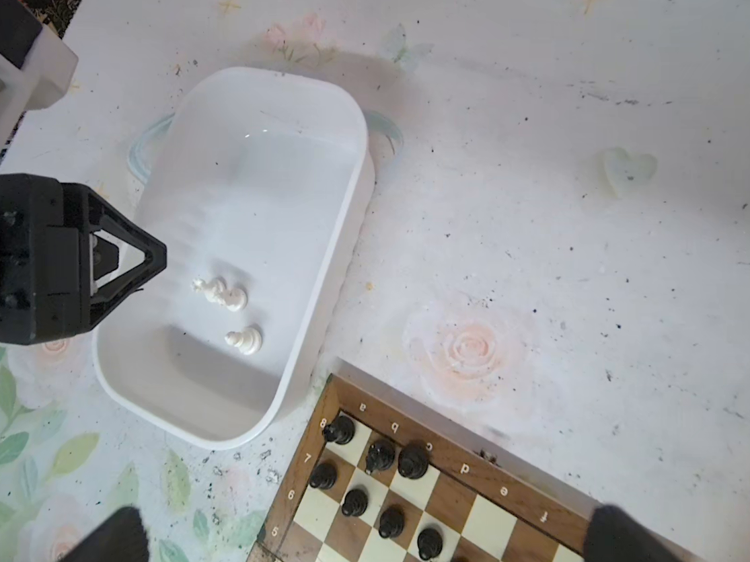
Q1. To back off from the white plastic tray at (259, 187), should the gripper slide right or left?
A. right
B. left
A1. A

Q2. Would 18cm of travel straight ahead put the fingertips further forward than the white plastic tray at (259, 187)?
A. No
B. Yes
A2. A

